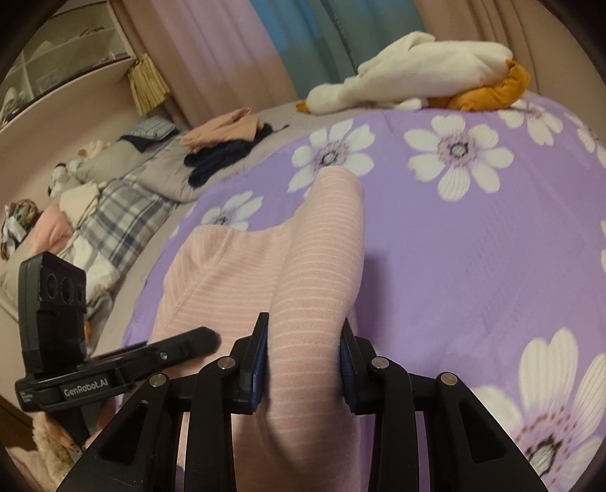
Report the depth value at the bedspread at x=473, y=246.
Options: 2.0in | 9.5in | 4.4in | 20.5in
9.5in
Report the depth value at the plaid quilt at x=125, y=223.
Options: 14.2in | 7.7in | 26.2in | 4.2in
26.2in
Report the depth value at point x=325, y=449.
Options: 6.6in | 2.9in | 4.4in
2.9in
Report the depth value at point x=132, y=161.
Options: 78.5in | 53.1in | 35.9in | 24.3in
35.9in
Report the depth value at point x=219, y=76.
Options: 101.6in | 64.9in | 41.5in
41.5in
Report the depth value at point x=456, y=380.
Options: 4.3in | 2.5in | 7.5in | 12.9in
2.5in
